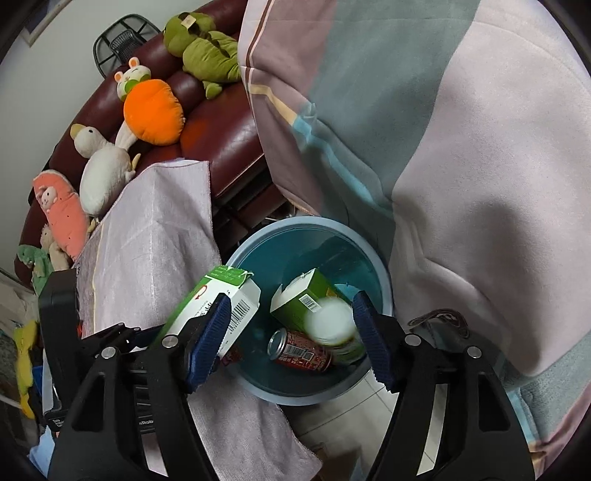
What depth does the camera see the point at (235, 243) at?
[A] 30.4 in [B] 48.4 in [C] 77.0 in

[A]

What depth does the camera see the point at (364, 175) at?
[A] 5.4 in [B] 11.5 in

[A]

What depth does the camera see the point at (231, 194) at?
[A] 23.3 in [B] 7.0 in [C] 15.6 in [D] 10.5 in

[A]

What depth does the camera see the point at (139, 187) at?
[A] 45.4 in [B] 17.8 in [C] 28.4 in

[B]

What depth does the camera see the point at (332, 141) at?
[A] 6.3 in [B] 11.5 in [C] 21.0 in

[A]

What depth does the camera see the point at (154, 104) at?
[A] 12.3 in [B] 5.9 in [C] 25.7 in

[C]

